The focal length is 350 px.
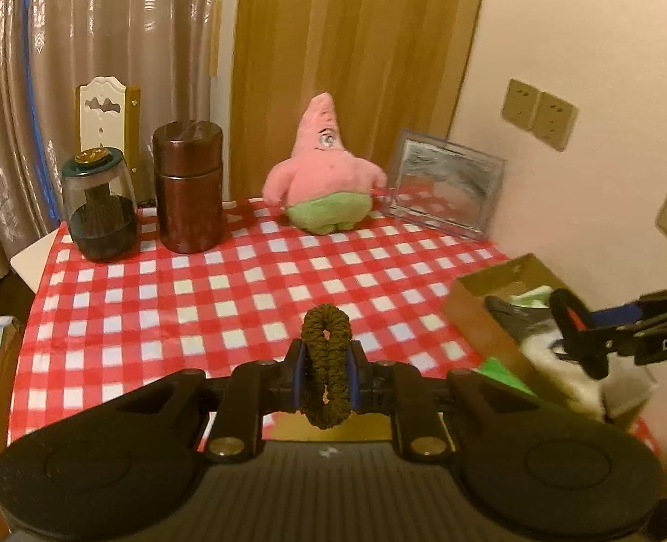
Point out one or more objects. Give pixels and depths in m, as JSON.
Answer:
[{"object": "dark olive scrunchie", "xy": [326, 364], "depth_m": 0.127}]

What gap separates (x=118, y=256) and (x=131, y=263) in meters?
0.030

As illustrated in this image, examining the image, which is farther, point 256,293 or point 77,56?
point 77,56

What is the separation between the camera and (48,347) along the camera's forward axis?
332mm

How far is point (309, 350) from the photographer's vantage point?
129 millimetres

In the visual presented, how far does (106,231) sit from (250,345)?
28.9cm

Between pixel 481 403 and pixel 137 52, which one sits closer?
pixel 481 403

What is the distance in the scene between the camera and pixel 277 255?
55.3 centimetres

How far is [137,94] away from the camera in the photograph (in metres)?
0.774

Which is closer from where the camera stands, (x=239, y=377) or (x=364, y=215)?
(x=239, y=377)

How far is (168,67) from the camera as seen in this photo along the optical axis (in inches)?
42.01

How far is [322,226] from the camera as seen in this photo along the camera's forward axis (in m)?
0.594

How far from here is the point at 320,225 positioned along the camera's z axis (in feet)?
1.939

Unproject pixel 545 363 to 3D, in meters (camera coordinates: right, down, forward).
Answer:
(0.274, 0.121, 0.373)

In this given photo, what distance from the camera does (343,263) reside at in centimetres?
56.2

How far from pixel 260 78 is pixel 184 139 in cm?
20.1

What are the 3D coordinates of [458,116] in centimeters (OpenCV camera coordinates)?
(29.7, -36.4, 71.7)

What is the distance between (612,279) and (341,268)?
1.533 ft
